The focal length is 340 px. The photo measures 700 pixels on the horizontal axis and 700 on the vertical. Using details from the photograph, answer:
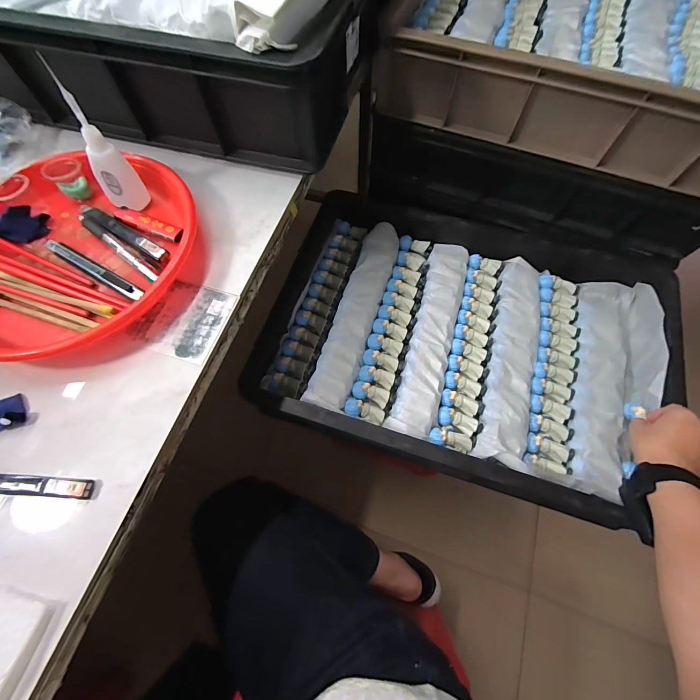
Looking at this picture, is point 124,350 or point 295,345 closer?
point 124,350

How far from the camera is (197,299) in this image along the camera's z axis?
1.121 ft

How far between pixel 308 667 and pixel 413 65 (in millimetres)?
766

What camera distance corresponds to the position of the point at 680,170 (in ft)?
1.54

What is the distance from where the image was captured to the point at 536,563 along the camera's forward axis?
0.87 meters

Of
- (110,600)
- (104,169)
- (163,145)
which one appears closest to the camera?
(104,169)

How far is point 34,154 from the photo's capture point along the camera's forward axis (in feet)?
1.42

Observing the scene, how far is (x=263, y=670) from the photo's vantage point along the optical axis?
1.177ft

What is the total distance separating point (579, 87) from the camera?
0.44 meters

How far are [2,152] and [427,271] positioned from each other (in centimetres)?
60.2

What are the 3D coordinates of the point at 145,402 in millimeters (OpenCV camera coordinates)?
(-186, 48, 306)

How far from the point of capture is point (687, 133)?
43.2cm

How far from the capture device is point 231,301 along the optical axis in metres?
0.34

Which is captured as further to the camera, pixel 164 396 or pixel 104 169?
pixel 104 169

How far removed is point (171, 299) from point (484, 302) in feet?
1.52

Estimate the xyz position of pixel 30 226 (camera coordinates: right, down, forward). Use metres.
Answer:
(-0.350, -0.135, 0.368)

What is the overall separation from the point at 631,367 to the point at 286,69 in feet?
2.03

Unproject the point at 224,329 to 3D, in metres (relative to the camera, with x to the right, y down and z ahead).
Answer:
(-0.125, -0.020, 0.334)

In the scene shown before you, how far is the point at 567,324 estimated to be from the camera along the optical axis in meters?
0.54

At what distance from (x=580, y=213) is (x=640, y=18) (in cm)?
28.7

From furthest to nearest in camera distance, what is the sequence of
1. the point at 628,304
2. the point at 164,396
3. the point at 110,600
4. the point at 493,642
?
the point at 493,642 > the point at 110,600 > the point at 628,304 > the point at 164,396

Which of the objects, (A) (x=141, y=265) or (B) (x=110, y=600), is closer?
(A) (x=141, y=265)

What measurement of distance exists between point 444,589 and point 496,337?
747mm
